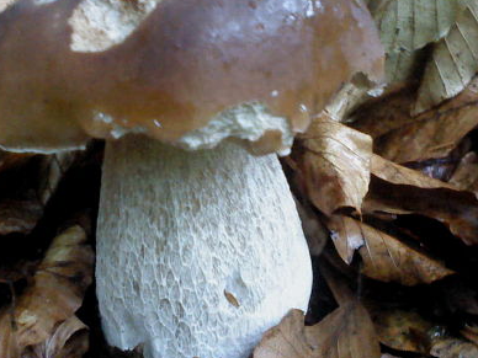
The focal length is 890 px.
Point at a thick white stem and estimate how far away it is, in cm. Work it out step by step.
Position in the image: (195, 252)
Endpoints: (182, 151), (207, 356)
Size in the image = sqrt((207 - 182)**2 + (356 - 151)**2) = 207 px
Real size ~ 6.8 cm
Depth = focal length * real size / size in the image = 890 * 6.8 / 207 = 29.2 cm
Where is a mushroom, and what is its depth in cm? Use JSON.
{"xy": [182, 123], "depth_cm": 23.5}
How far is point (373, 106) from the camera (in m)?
0.385
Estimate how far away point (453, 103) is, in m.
0.368
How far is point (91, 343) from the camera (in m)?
0.326
